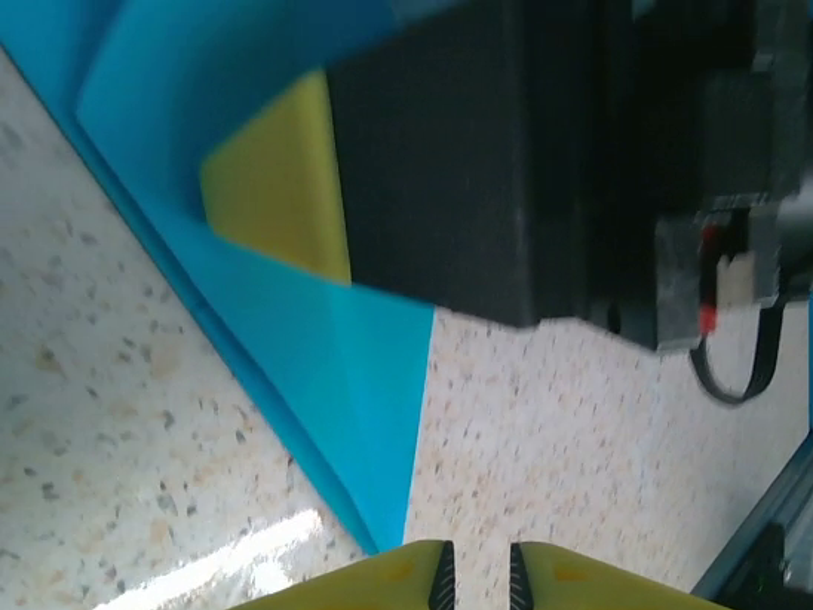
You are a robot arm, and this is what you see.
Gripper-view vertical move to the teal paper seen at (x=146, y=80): up
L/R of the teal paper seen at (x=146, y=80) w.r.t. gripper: left
